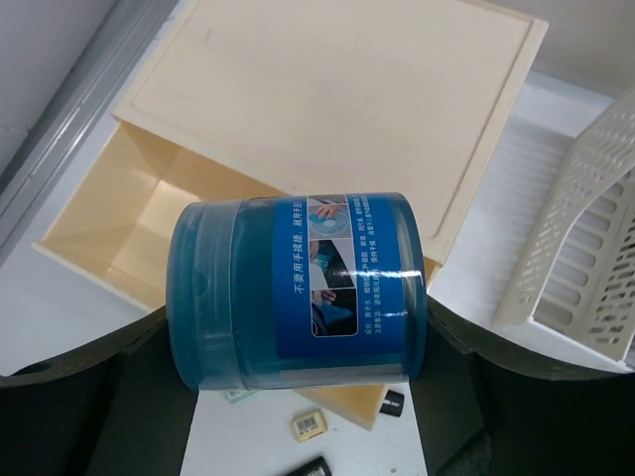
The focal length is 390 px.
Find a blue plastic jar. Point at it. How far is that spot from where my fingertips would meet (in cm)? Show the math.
Where the fingertips would meet: at (305, 291), depth: about 14.9 cm
Blue plastic jar: at (228, 283), depth: about 10.4 cm
Ahead = object depth - fingertip depth = 10.4 - 14.9 = -4.5 cm
Right of the fingertips: about -1.9 cm
Down from the fingertips: about -0.8 cm
Straight-line distance = sqrt(ahead^2 + right^2 + down^2) = sqrt((-4.5)^2 + (-1.9)^2 + (-0.8)^2) = 4.9 cm
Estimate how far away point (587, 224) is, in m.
0.444
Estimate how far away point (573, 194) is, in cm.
39.1
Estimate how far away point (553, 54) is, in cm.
47.6
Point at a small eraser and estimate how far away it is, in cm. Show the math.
Position in the image: (310, 425)
Edges: (293, 432), (324, 419)
Size in the image = sqrt((324 - 293)^2 + (432 - 419)^2) = 34 px
Physical size: about 3.5 cm
Distance = focal length * physical size / size in the image = 390 * 3.5 / 34 = 40.1 cm
